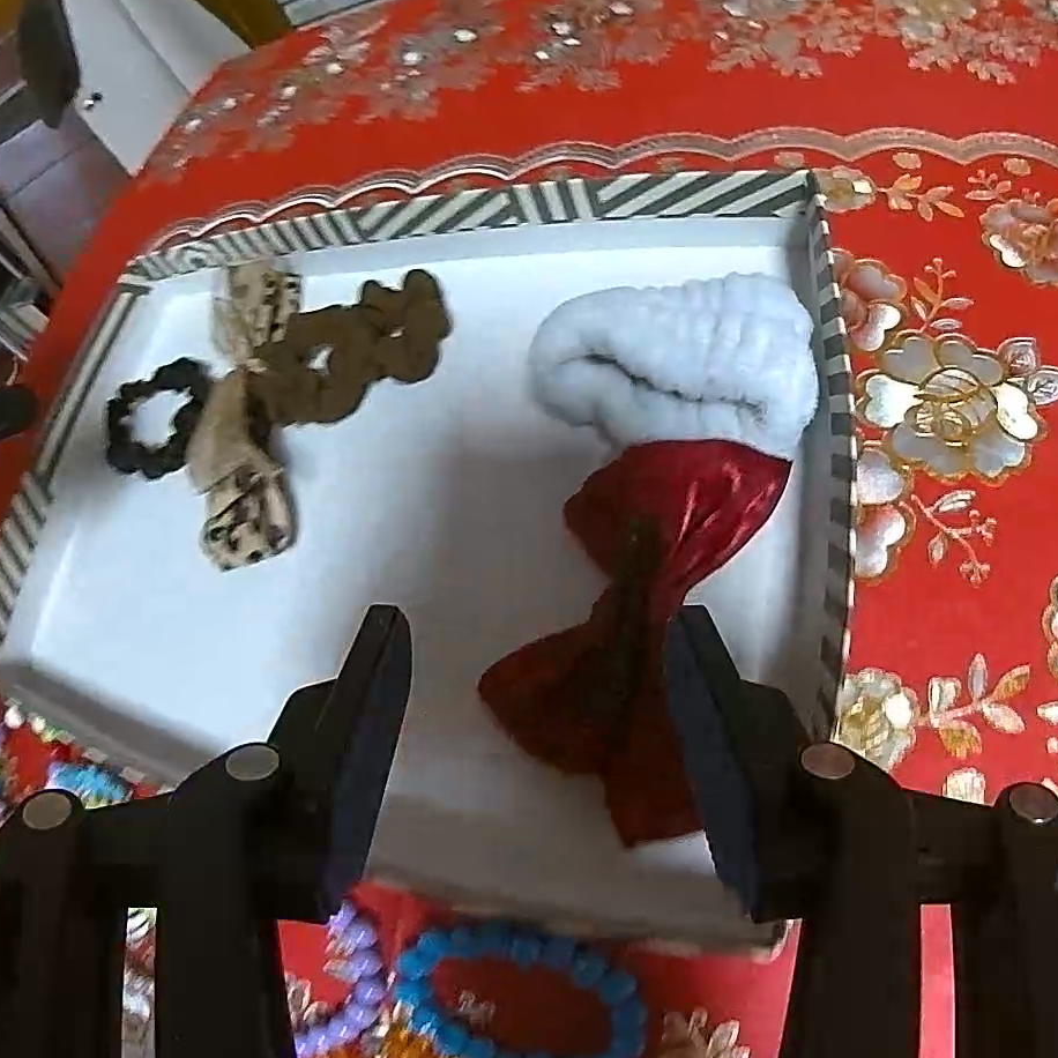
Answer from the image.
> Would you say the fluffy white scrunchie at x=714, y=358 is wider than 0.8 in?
yes
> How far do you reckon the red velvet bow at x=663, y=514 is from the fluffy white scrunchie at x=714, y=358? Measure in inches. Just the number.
1.8
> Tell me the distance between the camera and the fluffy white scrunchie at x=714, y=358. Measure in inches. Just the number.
7.5
